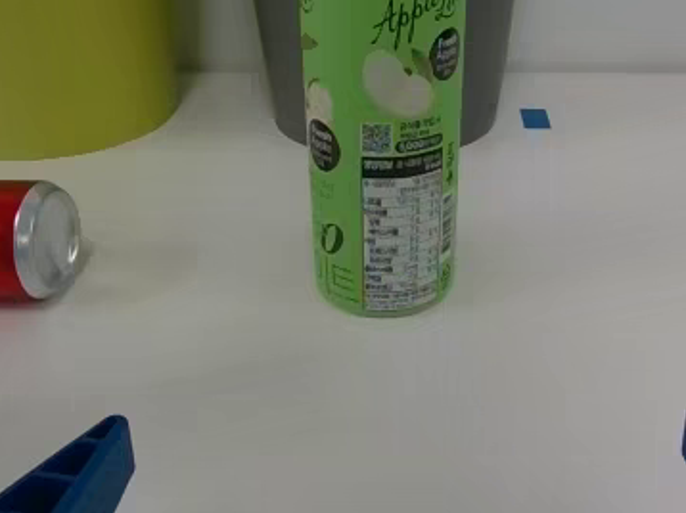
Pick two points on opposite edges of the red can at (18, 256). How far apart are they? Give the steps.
Physical span: about 5.4 cm
Edges: (18, 180), (18, 303)
Span in pixels = 303 - 180 = 123 px
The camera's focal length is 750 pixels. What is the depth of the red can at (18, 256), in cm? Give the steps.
Depth = focal length * physical span / span in pixels = 750 * 5.4 / 123 = 32.9 cm
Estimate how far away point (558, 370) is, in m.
0.304
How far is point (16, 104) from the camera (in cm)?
45.1
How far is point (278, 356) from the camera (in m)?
0.309
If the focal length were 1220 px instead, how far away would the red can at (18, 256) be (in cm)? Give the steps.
Depth = focal length * physical span / span in pixels = 1220 * 5.4 / 123 = 53.6 cm
